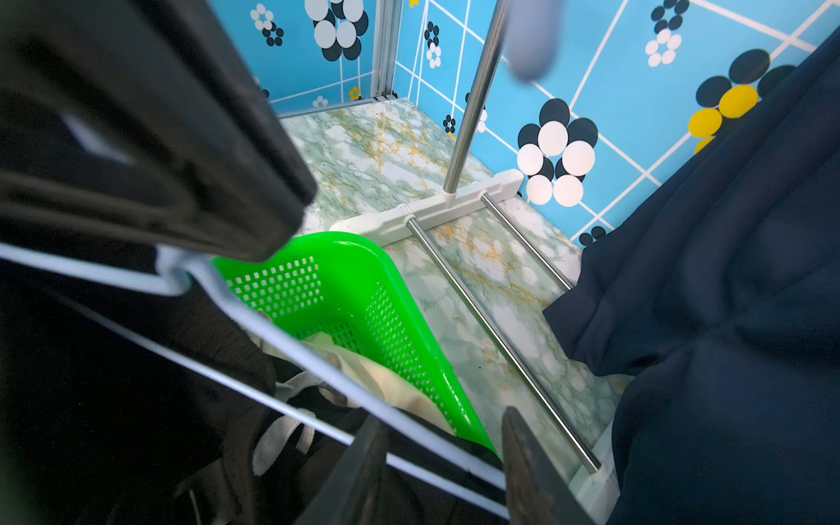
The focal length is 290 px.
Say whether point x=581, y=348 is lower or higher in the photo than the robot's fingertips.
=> Higher
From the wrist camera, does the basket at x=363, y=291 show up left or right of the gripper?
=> Left
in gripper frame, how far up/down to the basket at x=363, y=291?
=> 9.2 cm down
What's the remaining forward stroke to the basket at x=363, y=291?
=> 21.6 cm
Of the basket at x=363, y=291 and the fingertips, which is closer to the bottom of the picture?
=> The fingertips
